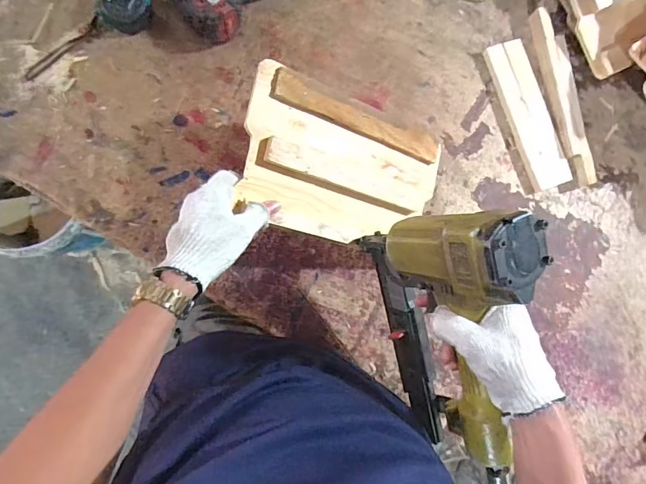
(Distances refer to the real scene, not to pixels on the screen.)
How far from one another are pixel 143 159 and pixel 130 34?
0.17m

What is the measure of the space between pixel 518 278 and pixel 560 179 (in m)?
0.37

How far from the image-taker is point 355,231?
549mm

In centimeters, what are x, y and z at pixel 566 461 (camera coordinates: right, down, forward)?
(19.7, 17.8, 34.9)

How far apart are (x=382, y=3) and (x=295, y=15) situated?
130 mm

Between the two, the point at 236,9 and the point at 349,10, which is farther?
the point at 349,10

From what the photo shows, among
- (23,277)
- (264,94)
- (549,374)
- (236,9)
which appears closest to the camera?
(549,374)

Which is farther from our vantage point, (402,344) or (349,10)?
(349,10)

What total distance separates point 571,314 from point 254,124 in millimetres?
525

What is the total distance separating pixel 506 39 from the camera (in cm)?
66.2

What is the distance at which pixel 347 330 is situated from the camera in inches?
23.54

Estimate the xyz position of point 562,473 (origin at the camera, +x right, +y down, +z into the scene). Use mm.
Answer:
(193, 186, 347)

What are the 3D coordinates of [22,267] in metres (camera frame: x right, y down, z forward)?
(-0.799, 0.068, 1.149)

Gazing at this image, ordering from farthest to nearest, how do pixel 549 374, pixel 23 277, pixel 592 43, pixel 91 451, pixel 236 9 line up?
pixel 23 277, pixel 592 43, pixel 236 9, pixel 549 374, pixel 91 451

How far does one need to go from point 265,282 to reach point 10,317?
38.52 inches

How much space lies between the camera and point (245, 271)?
583 millimetres

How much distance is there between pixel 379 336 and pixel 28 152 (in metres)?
0.52

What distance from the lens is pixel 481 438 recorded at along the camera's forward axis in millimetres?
433

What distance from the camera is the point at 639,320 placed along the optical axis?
646 millimetres

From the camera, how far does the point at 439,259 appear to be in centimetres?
38.7

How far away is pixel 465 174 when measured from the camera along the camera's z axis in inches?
25.03

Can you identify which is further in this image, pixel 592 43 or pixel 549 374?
pixel 592 43

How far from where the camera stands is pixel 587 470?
620 millimetres
